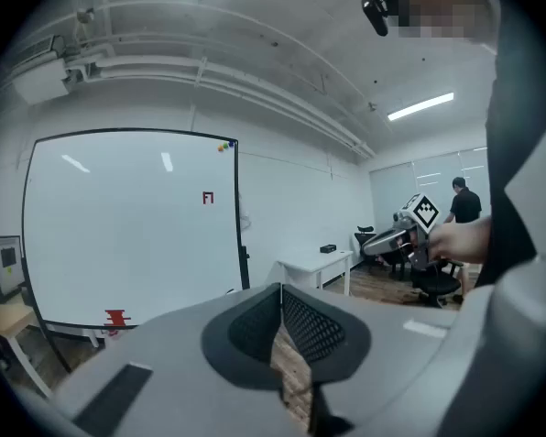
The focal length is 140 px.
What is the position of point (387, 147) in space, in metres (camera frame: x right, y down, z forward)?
(2.825, -1.740, 2.575)

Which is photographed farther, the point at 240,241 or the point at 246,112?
the point at 246,112

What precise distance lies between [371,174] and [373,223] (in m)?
1.288

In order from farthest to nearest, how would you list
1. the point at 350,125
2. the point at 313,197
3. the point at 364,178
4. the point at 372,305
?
the point at 364,178, the point at 350,125, the point at 313,197, the point at 372,305

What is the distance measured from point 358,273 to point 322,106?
11.722ft

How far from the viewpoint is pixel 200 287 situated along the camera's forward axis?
0.566 m

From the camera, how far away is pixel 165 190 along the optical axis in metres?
0.510

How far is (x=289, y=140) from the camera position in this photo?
212.0 cm

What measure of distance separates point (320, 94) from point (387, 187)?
2558 millimetres

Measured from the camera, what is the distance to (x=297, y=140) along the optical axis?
2.223 m

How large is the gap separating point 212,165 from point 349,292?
8.376 ft

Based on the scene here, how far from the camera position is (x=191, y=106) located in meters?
1.343

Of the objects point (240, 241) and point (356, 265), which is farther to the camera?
point (356, 265)

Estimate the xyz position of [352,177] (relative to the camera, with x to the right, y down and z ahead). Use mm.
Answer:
(1968, -1027, 3074)

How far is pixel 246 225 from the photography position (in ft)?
2.476

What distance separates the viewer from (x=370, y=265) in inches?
111.81

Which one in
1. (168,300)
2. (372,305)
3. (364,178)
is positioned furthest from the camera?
(364,178)

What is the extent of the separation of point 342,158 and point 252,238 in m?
2.817

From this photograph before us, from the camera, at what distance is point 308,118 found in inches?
70.07

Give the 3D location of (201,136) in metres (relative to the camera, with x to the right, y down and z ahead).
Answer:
(-0.366, -0.417, 0.595)

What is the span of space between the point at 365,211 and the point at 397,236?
140.88 inches

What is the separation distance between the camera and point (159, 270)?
479 millimetres

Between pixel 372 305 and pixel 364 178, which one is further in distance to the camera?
pixel 364 178
